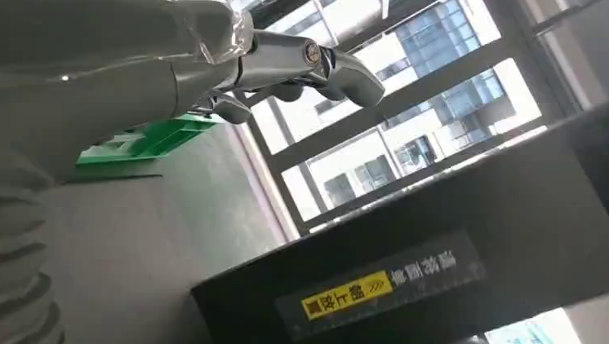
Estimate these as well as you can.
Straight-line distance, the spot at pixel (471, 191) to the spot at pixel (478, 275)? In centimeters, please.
7.4 centimeters
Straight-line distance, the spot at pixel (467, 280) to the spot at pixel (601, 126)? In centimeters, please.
16.6 centimeters
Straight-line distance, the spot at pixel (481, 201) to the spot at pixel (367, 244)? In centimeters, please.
10.8 centimeters
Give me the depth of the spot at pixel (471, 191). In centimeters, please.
31.1 centimeters
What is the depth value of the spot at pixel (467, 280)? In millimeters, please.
311 millimeters
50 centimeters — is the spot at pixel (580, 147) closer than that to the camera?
yes
